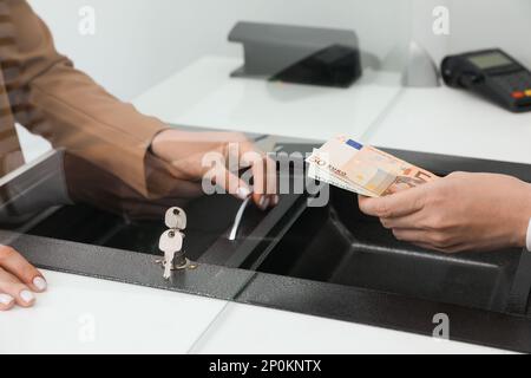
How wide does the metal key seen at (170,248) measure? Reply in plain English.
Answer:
Approximately 1.9cm.
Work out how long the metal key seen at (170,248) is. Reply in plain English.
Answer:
About 4.4cm.
